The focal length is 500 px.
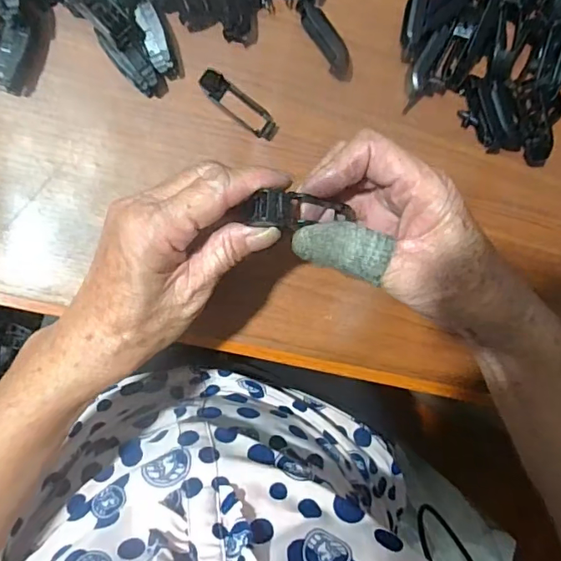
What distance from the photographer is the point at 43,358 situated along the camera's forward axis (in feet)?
0.80

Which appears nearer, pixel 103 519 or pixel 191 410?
pixel 103 519

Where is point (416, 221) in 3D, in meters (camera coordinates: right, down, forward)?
(0.065, -0.028, 0.237)

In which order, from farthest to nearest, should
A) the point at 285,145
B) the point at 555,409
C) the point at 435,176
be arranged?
1. the point at 285,145
2. the point at 555,409
3. the point at 435,176

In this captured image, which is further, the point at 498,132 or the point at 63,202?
the point at 498,132

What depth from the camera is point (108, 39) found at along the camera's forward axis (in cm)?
30.1

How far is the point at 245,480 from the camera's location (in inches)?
12.58

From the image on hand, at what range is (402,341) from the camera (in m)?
0.38

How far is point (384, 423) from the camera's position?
0.87 meters

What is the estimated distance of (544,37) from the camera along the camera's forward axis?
0.35 metres

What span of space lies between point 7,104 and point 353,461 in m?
0.37

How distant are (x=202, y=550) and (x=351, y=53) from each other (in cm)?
33.6

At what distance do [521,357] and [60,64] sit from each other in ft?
1.09

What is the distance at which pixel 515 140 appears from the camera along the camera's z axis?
1.196 feet

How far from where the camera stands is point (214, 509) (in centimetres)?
29.9

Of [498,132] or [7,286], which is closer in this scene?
[7,286]

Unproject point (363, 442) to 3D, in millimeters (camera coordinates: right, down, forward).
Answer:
(73, 142, 433)

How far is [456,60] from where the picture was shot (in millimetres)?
358

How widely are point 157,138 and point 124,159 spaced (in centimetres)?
2.6

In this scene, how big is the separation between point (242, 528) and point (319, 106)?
11.01 inches

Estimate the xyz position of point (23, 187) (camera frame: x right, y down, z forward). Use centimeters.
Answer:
(-16.6, -6.0, 32.0)

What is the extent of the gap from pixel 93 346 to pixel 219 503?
0.13m

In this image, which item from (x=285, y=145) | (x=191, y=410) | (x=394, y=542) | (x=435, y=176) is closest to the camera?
(x=435, y=176)
